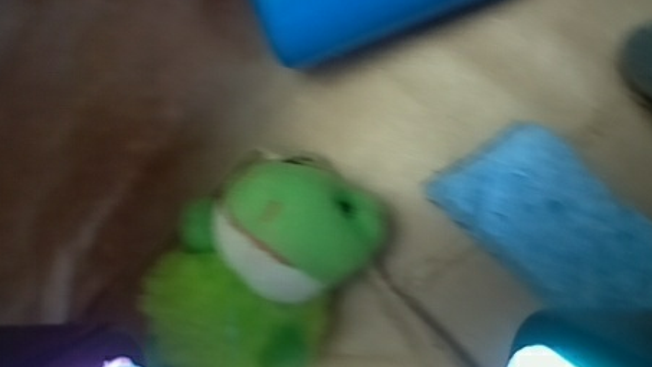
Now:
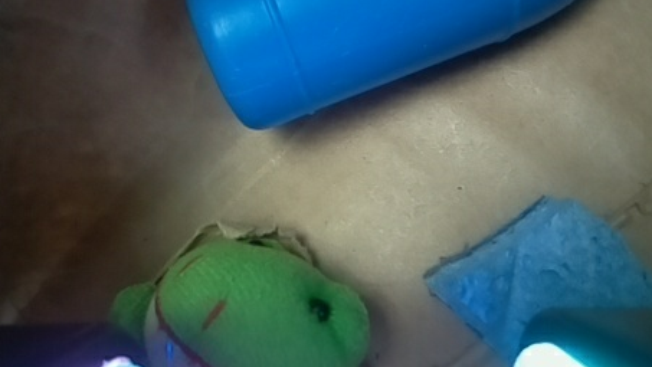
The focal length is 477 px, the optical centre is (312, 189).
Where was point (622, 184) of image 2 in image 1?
[581, 113]
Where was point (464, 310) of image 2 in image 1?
[453, 208]
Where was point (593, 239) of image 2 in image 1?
[555, 153]
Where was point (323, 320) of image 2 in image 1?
[347, 216]
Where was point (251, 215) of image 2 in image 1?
[283, 143]
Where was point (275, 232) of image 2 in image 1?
[304, 156]
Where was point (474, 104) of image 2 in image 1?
[464, 49]
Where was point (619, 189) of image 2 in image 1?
[579, 116]
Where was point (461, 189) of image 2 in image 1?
[453, 118]
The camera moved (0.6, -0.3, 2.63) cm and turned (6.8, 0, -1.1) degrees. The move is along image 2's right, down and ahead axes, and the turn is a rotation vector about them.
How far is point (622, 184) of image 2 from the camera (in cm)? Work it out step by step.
Same point in image 1: (581, 113)
Lens distortion: too large to triangulate
Depth by eye ≈ 9.3 cm
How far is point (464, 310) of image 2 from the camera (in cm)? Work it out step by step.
Same point in image 1: (453, 208)
Lens distortion: small
Corrected for the turn = (453, 208) rotated by (-6.8, 0, 1.1) degrees = (454, 268)
Parallax in y = 268 - 310 = -42 px
Pixels from centre = 268 - 189 = 79 px
Depth = (focal length · move down - pixels from centre · move ahead) / parallax = (477 · (-0.3) - 79 · 2.63) / (-42) = (-143.1 - 207.77) / (-42) = -350.87 / (-42) = 8.4 cm
